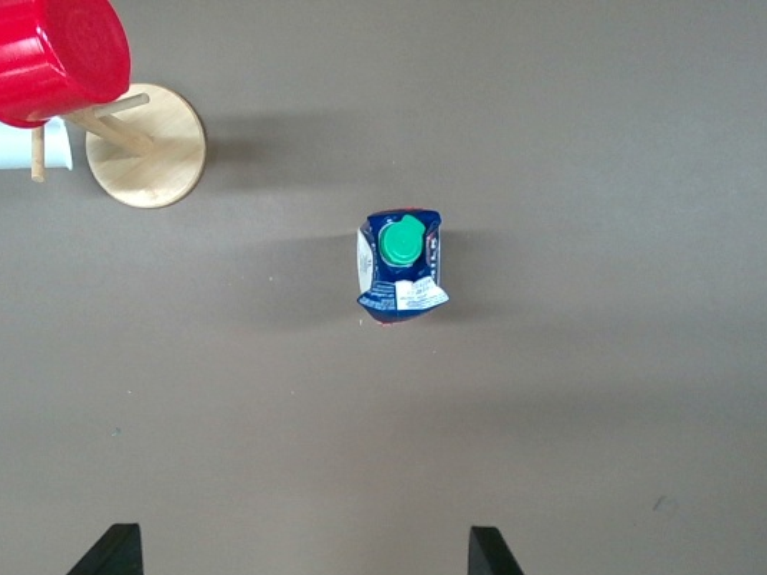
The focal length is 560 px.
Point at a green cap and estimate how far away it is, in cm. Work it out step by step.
Position in the image: (400, 237)
Edge pixels: (402, 218), (402, 265)
Apparent size = 265 - 218 = 47 px
Real size ≈ 3.4 cm
Distance from the camera = focal length · real size / apparent size = 560 · 3.4 / 47 = 40.5 cm
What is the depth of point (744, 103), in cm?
55.4
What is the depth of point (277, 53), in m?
0.565
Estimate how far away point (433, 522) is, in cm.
64.3
